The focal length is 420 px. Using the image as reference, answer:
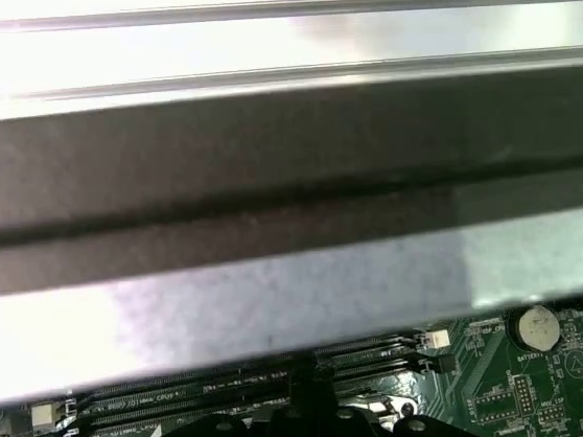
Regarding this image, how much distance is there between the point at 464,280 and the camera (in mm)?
31

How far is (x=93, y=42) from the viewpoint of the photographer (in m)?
0.21

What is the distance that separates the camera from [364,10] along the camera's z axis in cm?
23.9

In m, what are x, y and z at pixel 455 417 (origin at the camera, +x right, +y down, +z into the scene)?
(0.071, 0.087, 0.179)

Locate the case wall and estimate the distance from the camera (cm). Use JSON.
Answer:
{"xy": [267, 207], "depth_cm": 3.0}

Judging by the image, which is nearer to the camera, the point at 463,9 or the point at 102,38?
the point at 102,38

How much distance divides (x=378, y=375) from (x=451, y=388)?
0.111 ft

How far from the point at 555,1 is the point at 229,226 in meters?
0.32

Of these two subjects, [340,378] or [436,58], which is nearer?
[340,378]

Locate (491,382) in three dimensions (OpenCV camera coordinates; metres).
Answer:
(0.090, 0.073, 0.184)

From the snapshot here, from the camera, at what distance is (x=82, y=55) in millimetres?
212

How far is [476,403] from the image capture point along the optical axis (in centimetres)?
18.1

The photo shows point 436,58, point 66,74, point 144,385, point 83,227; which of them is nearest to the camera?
point 83,227

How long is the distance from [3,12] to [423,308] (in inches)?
10.35

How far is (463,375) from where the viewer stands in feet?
0.60

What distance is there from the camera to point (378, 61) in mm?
235

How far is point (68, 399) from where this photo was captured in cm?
14.8

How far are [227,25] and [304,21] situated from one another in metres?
0.04
